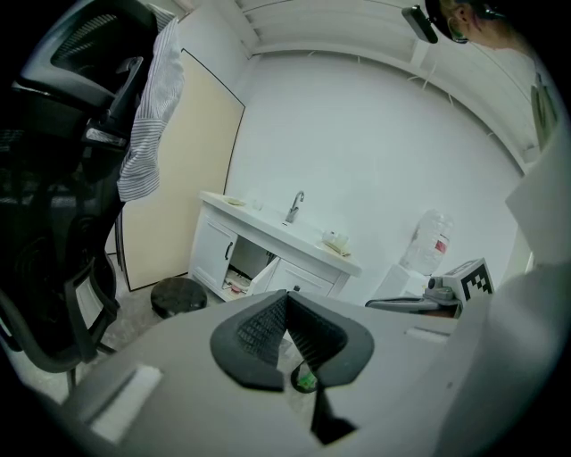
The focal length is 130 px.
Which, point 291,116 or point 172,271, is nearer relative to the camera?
point 172,271

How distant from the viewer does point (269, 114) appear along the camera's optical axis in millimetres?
1128

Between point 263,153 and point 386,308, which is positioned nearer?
point 386,308

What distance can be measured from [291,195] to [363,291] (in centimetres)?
102.2

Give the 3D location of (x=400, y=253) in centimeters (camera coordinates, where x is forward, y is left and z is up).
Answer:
(87.2, -91.0, -21.9)

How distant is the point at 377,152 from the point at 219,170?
1.42m

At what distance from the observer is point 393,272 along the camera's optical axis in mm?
846

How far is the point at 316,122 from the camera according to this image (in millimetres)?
1003

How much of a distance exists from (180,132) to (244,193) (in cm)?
74.3

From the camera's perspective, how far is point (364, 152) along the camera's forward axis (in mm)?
910

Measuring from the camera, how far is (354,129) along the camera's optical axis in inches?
35.98

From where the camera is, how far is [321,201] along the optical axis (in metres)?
1.04

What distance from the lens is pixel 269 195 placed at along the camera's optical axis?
1171 mm

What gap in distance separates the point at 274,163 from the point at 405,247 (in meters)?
1.31

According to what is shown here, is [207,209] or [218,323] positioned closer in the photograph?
[218,323]

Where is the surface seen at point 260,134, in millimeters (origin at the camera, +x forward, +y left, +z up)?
(1169, 253, 913)

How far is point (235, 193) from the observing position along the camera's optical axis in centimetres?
127.8

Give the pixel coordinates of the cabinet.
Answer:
(267,245)
